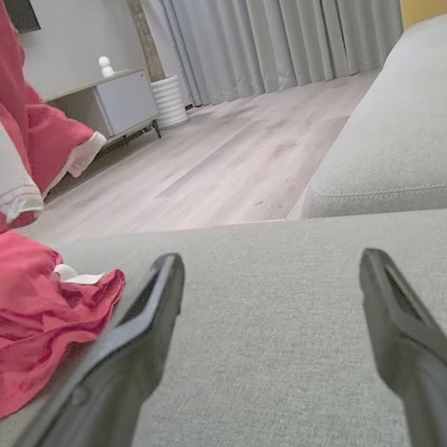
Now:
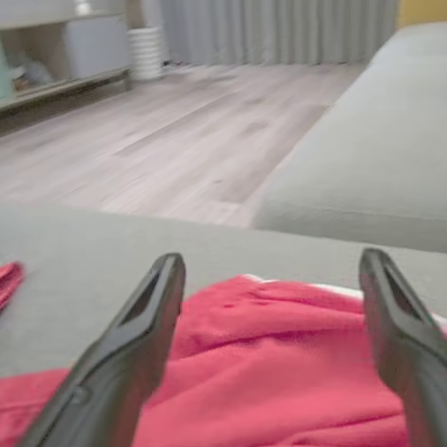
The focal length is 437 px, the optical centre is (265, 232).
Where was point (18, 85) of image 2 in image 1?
hidden
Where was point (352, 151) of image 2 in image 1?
[380, 140]
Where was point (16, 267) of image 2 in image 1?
[119, 273]
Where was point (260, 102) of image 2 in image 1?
[284, 125]
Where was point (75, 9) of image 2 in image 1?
[101, 72]
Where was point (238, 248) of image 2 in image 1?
[297, 231]
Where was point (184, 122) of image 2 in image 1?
[216, 156]
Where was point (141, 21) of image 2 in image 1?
[161, 73]
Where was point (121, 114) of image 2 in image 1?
[157, 160]
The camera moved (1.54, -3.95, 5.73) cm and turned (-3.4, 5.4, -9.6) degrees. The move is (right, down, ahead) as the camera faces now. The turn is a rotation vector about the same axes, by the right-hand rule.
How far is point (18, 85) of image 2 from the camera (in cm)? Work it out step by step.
Same point in image 1: hidden, so can't triangulate
Estimated depth ≈ 238.5 cm
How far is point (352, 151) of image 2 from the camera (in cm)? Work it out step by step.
Same point in image 1: (380, 140)
Lens distortion: small
Corrected for the turn = (380, 140) rotated by (3.4, -5.4, 9.6) degrees = (354, 132)
Shift in y = 132 - 151 = -19 px
Pixels from centre = 132 - 232 = -100 px
Depth = (focal length · move down - pixels from centre · move ahead) / shift = (437 · (-3.95) - (-100) · 5.73) / (-19) = (-1726.15 - (-573)) / (-19) = -1153.15 / (-19) = 60.7 cm
